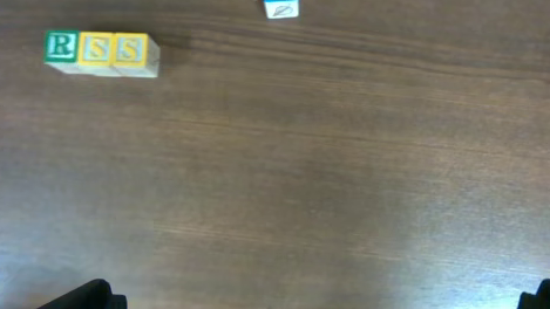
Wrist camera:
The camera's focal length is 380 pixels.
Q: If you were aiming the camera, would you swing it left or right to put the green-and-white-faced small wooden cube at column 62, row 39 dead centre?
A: left
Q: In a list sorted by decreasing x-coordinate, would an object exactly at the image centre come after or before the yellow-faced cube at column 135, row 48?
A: before
